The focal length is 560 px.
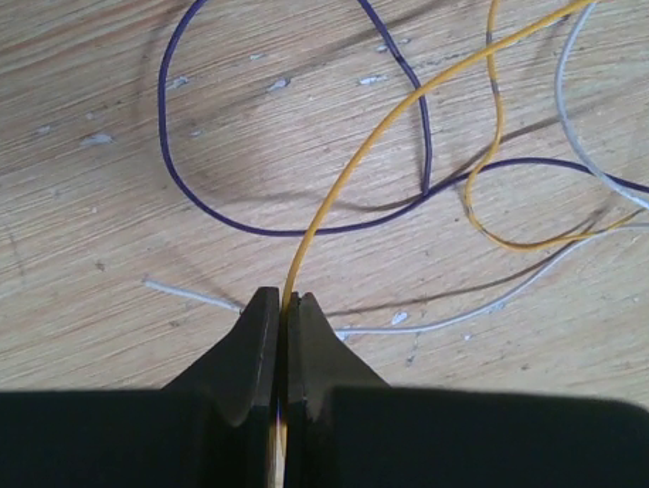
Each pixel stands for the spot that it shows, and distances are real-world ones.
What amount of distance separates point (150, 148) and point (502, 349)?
6.46 inches

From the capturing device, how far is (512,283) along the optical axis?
0.706 feet

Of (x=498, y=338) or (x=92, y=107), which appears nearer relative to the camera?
(x=92, y=107)

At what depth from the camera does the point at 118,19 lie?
133mm

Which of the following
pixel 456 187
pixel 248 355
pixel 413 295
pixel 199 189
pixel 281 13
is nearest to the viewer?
pixel 248 355

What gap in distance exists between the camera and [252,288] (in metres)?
0.19

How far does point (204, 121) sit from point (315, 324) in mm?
71

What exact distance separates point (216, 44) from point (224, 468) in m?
0.12

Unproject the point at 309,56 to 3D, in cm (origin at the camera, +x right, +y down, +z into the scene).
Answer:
(-0.4, -5.1, 14.9)

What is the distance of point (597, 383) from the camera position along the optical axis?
0.27m

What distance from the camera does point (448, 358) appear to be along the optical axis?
23.2cm

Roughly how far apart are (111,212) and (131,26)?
5.4 centimetres

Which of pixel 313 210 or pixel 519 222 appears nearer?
pixel 313 210

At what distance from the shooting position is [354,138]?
0.17 metres

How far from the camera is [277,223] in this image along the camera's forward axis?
0.18 metres

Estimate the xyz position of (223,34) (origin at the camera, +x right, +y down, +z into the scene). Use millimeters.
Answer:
(-26, -54, 141)

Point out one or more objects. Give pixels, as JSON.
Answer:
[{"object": "yellow wire", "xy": [319, 212]}, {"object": "white strand", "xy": [560, 87]}]

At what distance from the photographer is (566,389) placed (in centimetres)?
26.3
